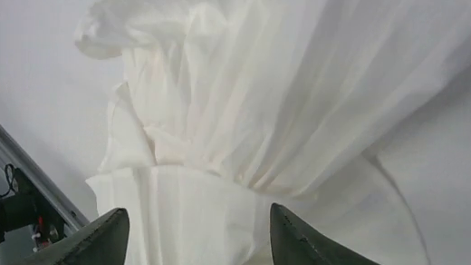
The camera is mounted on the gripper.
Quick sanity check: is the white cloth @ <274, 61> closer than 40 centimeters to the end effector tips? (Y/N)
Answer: Y
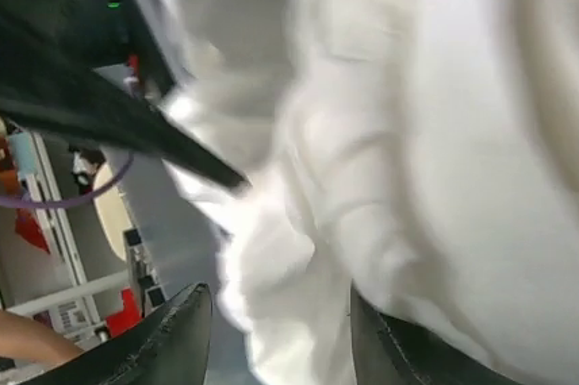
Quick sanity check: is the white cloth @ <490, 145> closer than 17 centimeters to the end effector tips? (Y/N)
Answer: Y
